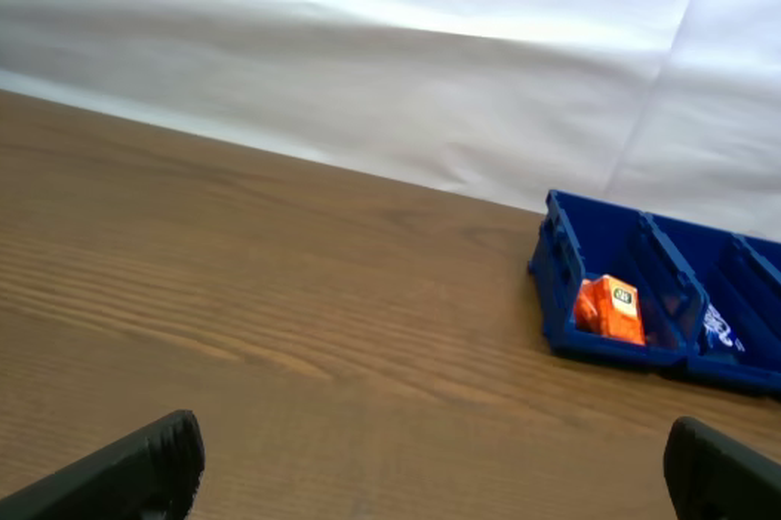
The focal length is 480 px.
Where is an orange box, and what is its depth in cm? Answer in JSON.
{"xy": [606, 311], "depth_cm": 38.4}
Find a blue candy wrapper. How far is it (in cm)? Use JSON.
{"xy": [722, 345], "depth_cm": 40.4}
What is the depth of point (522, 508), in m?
0.272
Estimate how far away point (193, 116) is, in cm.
59.5
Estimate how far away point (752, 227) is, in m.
0.606
